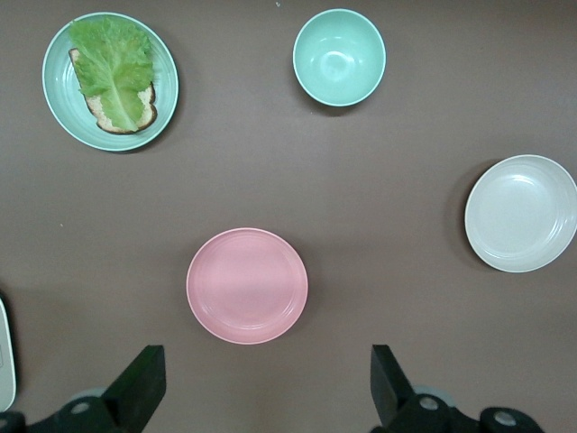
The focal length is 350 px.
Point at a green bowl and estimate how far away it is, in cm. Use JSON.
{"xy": [339, 54], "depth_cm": 53.6}
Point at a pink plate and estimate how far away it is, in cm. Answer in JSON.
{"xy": [247, 284], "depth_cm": 59.3}
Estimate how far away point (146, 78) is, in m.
0.53
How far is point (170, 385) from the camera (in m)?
0.61
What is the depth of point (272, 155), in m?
0.57
